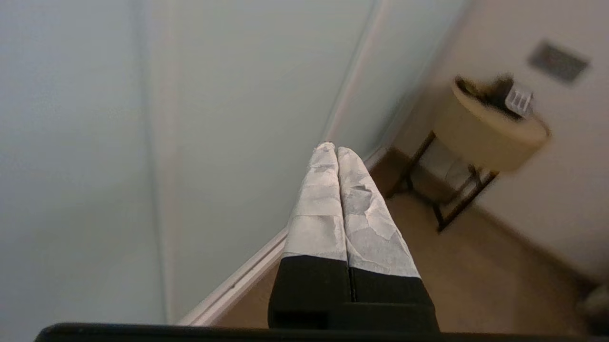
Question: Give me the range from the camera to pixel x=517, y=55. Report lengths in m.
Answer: 1.24

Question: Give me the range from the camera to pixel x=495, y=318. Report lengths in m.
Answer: 1.26

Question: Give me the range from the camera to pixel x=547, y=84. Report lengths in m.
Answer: 1.23

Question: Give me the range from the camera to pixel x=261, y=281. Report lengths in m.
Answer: 0.96

